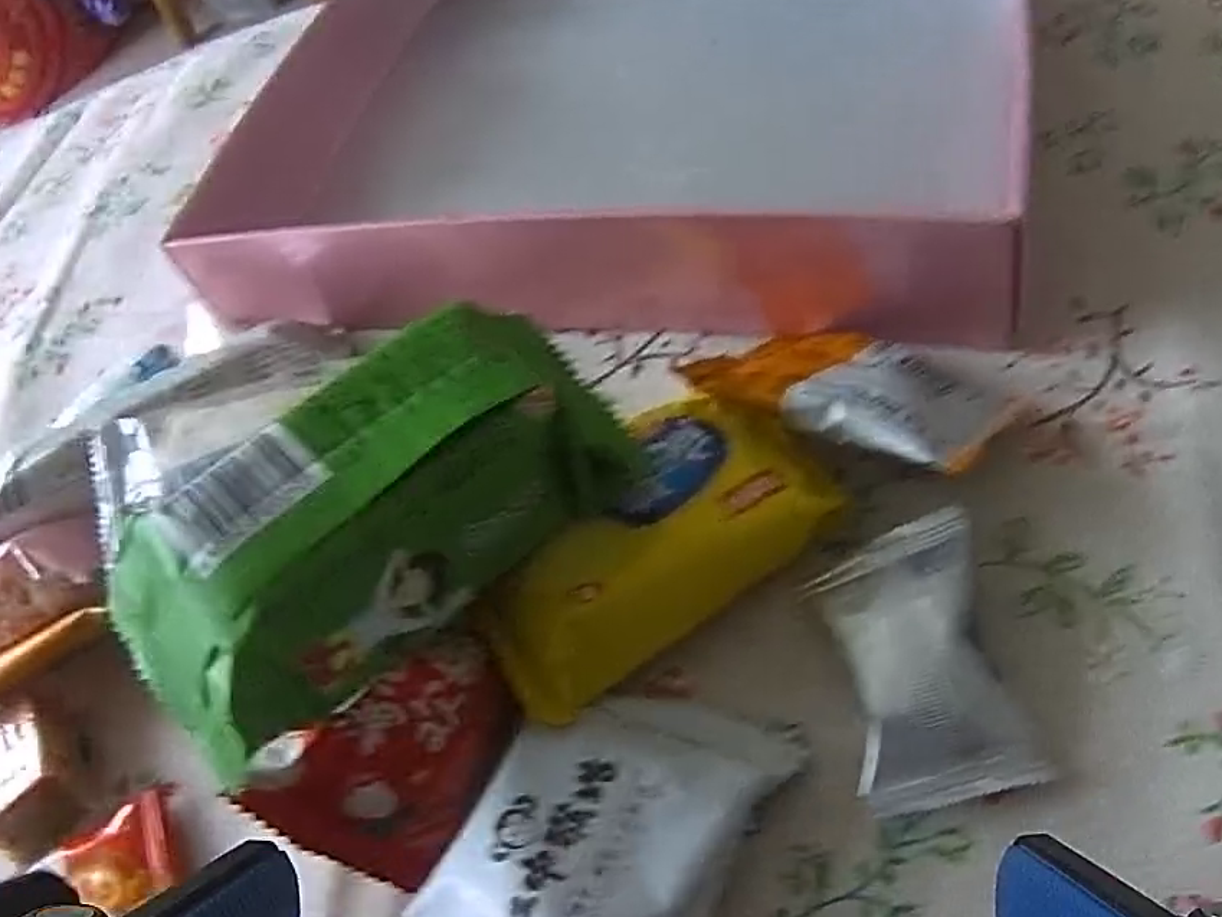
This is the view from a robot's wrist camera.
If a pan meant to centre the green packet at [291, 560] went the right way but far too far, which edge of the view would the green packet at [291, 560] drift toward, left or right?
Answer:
Right
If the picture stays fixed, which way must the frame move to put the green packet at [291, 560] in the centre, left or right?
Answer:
Left
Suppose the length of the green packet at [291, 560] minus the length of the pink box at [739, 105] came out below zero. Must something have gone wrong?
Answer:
No
